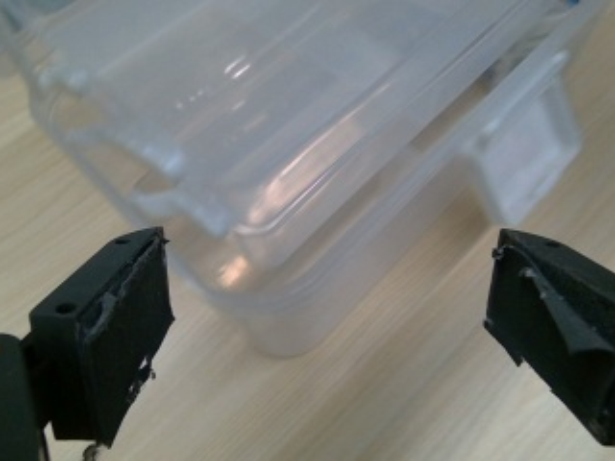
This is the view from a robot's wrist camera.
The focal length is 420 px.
Q1. camera to the spot at pixel 210,435 longer than camera to the spot at pixel 346,125? (yes/no)
A1. No

Q2. Estimate the camera's range to the spot at pixel 296,97. Use a full sentence.
A2. The spot at pixel 296,97 lies at roughly 33.8 cm from the camera.

Q3. the spot at pixel 323,121 vs the spot at pixel 198,379, which is further away
Use a full sentence.
A3. Ranking the spot at pixel 323,121 and the spot at pixel 198,379 by depth, the farther comes out as the spot at pixel 323,121.

Q4. How distant is the spot at pixel 291,329 from the spot at pixel 346,125? Use a full sentence.
A4. The straight-line distance between the spot at pixel 346,125 and the spot at pixel 291,329 is 16.2 cm.

Q5. Need depth of the spot at pixel 291,329 from the camera. Use a full sentence.
A5. The camera is separated from the spot at pixel 291,329 by 24.0 cm.

Q6. Quick one: depth of the spot at pixel 133,110? Use a full sentence.
A6. The distance between the lens and the spot at pixel 133,110 is 33.3 cm.

